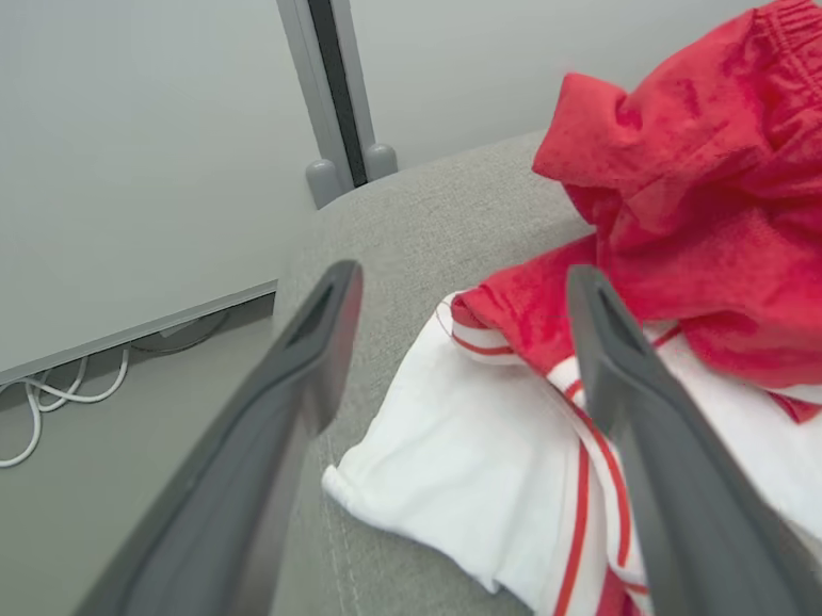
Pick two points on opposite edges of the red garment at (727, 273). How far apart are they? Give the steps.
True span ≈ 12.5 cm
Opposite edges: (651, 73), (773, 392)
Span in the image = sqrt((773 - 651)^2 + (392 - 73)^2) = 342 px
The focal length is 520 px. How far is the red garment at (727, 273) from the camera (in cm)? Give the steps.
Depth = focal length * true span / span in the image = 520 * 12.5 / 342 = 19.0 cm
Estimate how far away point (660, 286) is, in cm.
20.4
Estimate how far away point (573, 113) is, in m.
0.21
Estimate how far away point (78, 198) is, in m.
0.57
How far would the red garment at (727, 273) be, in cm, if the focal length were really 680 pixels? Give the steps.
Depth = focal length * true span / span in the image = 680 * 12.5 / 342 = 24.9 cm
